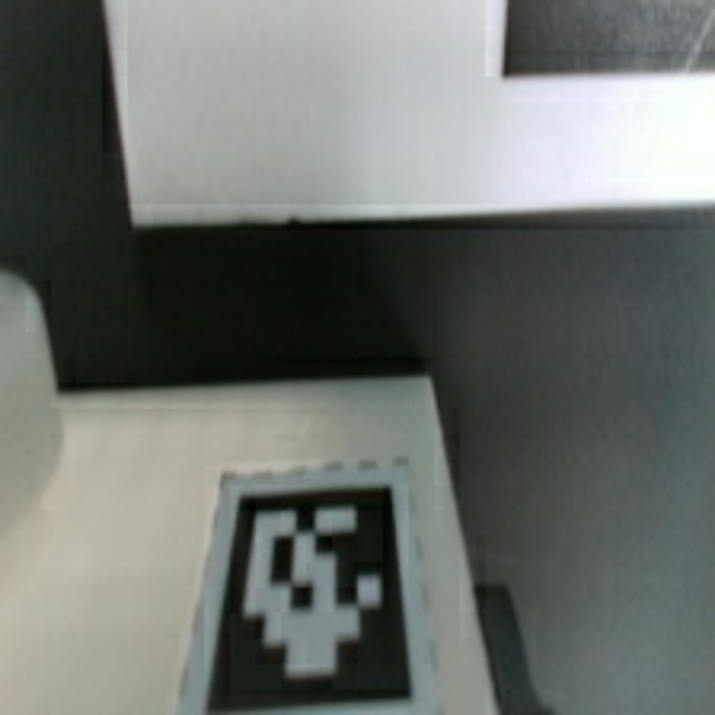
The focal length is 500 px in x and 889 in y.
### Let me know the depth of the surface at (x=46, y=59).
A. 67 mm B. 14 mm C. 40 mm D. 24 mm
A

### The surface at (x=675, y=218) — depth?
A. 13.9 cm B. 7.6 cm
B

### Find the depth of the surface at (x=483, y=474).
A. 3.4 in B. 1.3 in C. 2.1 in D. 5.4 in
A

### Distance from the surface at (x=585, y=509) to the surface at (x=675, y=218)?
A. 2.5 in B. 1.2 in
B

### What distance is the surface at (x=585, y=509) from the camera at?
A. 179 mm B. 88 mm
B

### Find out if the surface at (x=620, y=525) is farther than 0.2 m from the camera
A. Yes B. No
B

